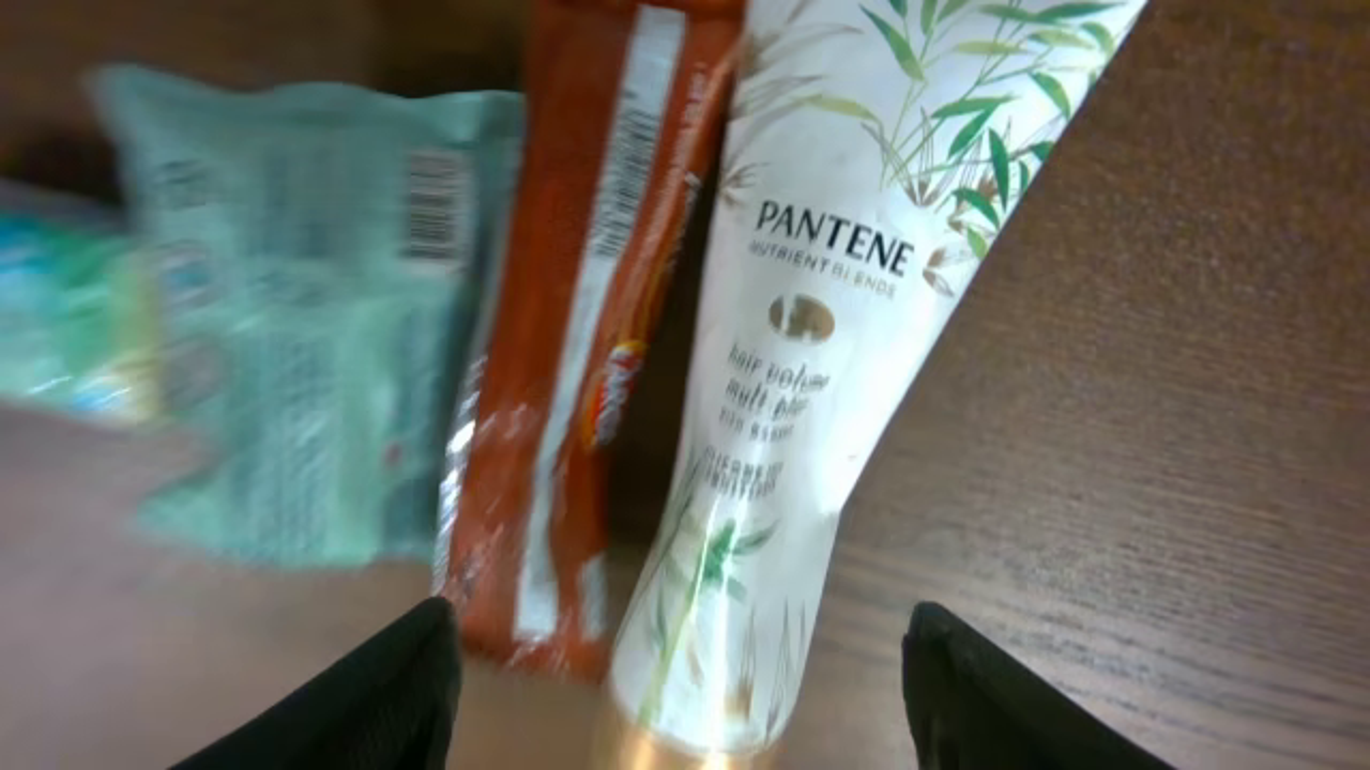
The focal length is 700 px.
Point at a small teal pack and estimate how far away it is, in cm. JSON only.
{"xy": [322, 191], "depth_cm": 14.1}
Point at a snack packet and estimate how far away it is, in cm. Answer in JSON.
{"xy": [630, 60], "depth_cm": 14.4}
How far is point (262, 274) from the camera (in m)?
0.139
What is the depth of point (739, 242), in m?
0.142
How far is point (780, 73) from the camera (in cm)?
13.8
